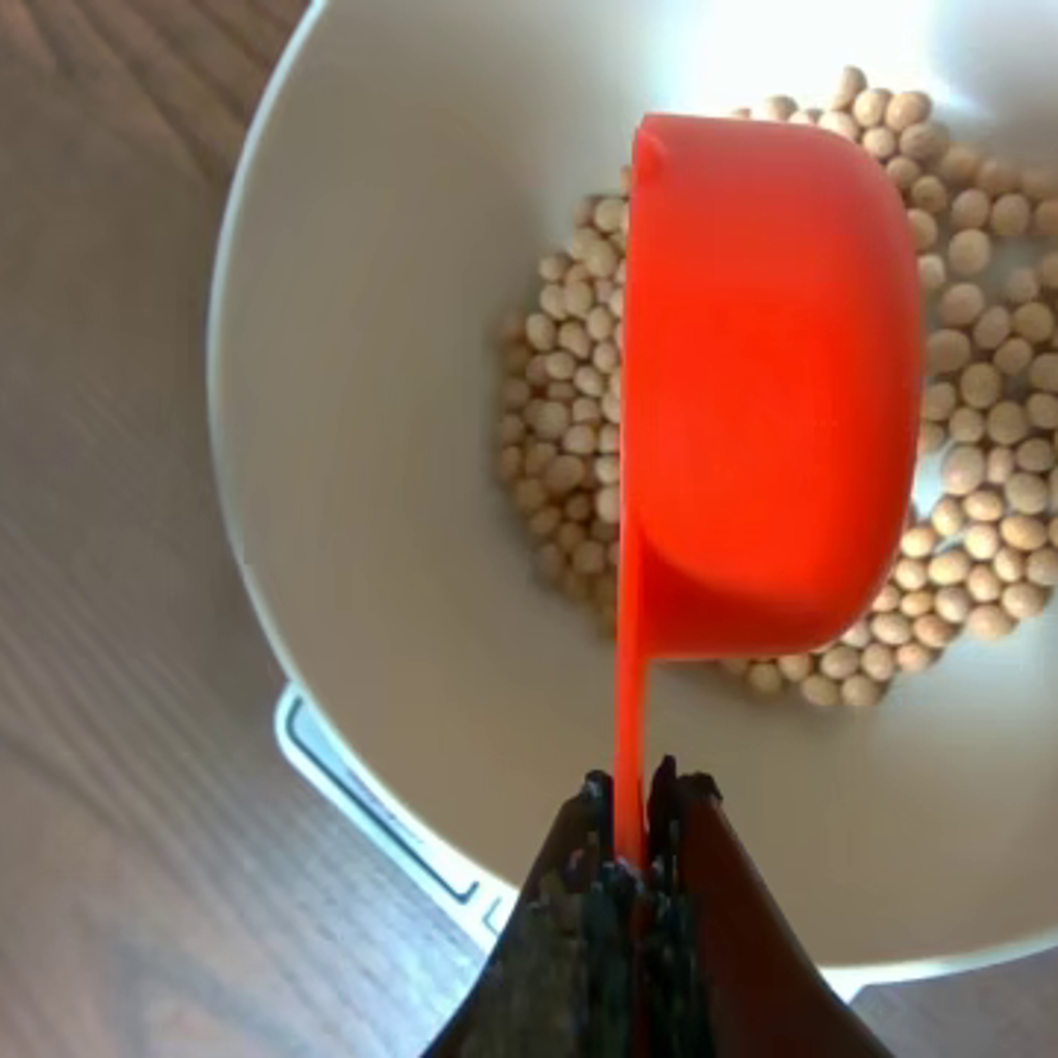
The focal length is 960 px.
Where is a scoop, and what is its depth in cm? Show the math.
Location: (774, 283)
Opposite edges: (622, 488), (906, 503)
Size in pixels = √((906 - 622)² + (503 - 488)²) = 284 px
Real size ≈ 2.9 cm
Distance = focal length · real size / size in pixels = 960 · 2.9 / 284 = 9.8 cm
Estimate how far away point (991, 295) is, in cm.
16.9
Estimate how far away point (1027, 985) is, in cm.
20.4
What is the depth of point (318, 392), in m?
0.164
